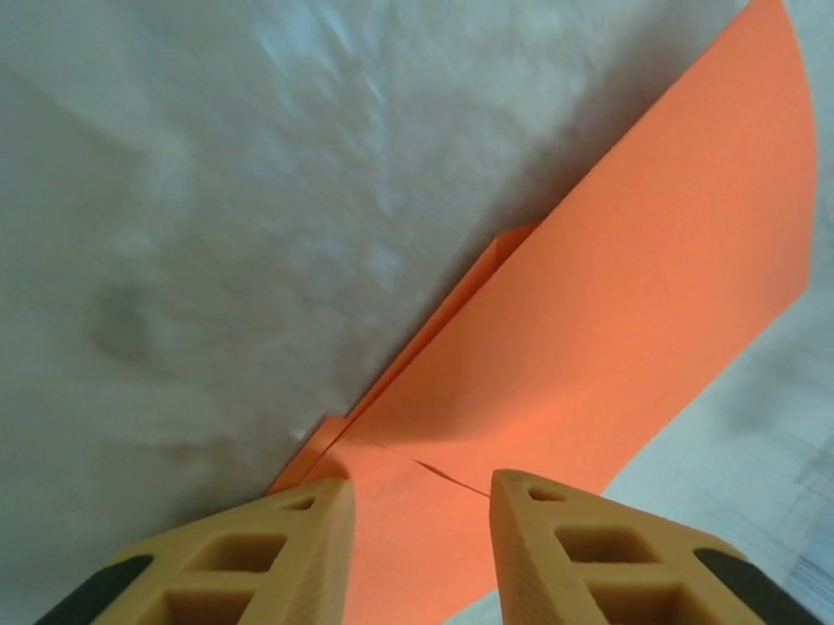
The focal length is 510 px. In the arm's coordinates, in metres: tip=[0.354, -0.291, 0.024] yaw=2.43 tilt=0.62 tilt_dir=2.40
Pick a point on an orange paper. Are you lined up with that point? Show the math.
Orange paper: pixel (675, 250)
Going straight down, the gripper lands at: (400, 478)
Gap right in the image ≈ 0.064 m
Gap up in the image ≈ 0.036 m
Image right, in the arm's axes = (cos(yaw), sin(yaw)) = (cos(2.43), sin(2.43)) = (-0.757, 0.653)
Image up, in the arm's axes = (-sin(yaw), cos(yaw)) = (-0.653, -0.757)
Move = gap right × image right + gap up × image up = 0.064 × (-0.757, 0.653) + 0.036 × (-0.653, -0.757) = (-0.072, 0.015) m
Target = tip + move = (0.354, -0.291) + (-0.072, 0.015) = (0.282, -0.276) m
Distance to move = √((-0.072)² + 0.015²) = 0.074 m
Lined up (within 0.02 m)? 0.074 ≥ 0.02, so no
